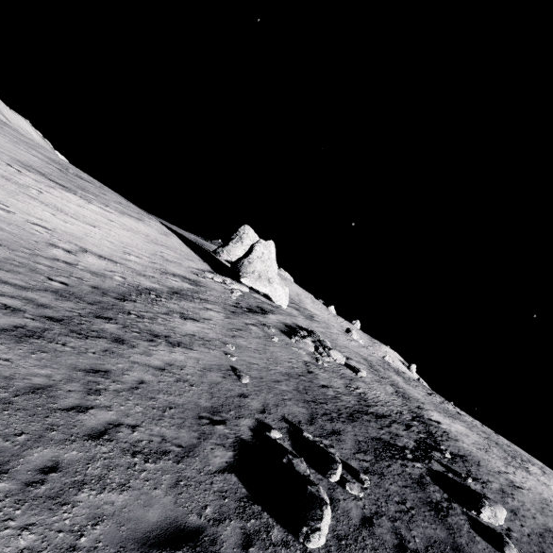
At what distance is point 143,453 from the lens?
7527mm

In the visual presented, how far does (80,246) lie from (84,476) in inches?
651

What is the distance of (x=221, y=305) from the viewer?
2255 centimetres

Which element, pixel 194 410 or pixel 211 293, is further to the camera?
pixel 211 293

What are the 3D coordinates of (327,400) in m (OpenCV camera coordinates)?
(2.64, 6.31, 15.39)

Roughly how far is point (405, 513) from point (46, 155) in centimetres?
4570

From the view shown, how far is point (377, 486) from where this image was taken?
10.3 m

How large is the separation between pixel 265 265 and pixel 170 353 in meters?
18.8

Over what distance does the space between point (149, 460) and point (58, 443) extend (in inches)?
77.5

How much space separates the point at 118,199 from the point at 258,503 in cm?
3974

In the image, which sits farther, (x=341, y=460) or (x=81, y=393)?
(x=341, y=460)

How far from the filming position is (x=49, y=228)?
62.1 feet

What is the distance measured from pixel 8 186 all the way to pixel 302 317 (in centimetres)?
2633

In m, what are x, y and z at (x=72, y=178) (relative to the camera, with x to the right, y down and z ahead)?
(-21.72, -10.40, 32.59)

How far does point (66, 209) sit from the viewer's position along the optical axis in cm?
2356

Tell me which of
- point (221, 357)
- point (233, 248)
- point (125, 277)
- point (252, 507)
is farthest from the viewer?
point (233, 248)

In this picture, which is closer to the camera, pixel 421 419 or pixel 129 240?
pixel 421 419

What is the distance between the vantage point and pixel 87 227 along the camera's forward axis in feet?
74.3

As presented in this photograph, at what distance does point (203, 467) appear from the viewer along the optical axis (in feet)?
25.9

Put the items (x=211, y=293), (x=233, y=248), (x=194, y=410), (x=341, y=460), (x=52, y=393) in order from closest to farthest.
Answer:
(x=52, y=393), (x=194, y=410), (x=341, y=460), (x=211, y=293), (x=233, y=248)

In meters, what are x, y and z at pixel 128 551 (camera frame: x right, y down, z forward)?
(-2.50, 4.68, 5.29)

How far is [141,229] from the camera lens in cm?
3074

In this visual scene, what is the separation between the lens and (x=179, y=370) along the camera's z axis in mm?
12104
